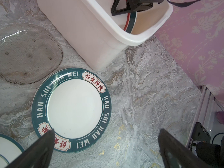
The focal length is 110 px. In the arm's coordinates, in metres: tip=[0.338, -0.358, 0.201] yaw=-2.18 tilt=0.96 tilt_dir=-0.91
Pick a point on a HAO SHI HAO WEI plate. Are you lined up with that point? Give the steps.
HAO SHI HAO WEI plate: pixel (73, 110)
Going straight down, the gripper lands at: (75, 130)
Error right in the picture ≈ -0.009 m
Error up in the picture ≈ 0.039 m
Picture right, in the arm's axes = (cos(yaw), sin(yaw)) = (cos(-2.18), sin(-2.18)) = (-0.572, -0.820)
Picture up, in the arm's axes = (-sin(yaw), cos(yaw)) = (0.820, -0.572)
Move = error right × picture right + error up × picture up = -0.009 × (-0.572, -0.820) + 0.039 × (0.820, -0.572) = (0.037, -0.015) m
New position = tip + move = (0.338, -0.358) + (0.037, -0.015) = (0.375, -0.373) m
Distance to move = √(0.037² + (-0.015)²) = 0.040 m
Lined up (within 0.02 m)? 0.040 ≥ 0.02, so no
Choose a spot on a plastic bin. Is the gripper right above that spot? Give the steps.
Plastic bin: pixel (80, 30)
Going straight down, the gripper lands at: (75, 130)
Error right in the picture ≈ -0.026 m, after correcting for the viewing angle (in raw pixels, the point is right of the landing spot)
Error up in the picture ≈ 0.188 m
Picture right, in the arm's axes = (cos(yaw), sin(yaw)) = (cos(-2.18), sin(-2.18)) = (-0.572, -0.820)
Picture up, in the arm's axes = (-sin(yaw), cos(yaw)) = (0.820, -0.572)
Move = error right × picture right + error up × picture up = -0.026 × (-0.572, -0.820) + 0.188 × (0.820, -0.572) = (0.169, -0.086) m
New position = tip + move = (0.338, -0.358) + (0.169, -0.086) = (0.507, -0.444) m
Distance to move = √(0.169² + (-0.086)²) = 0.190 m
Lined up (within 0.02 m)? 0.190 ≥ 0.02, so no
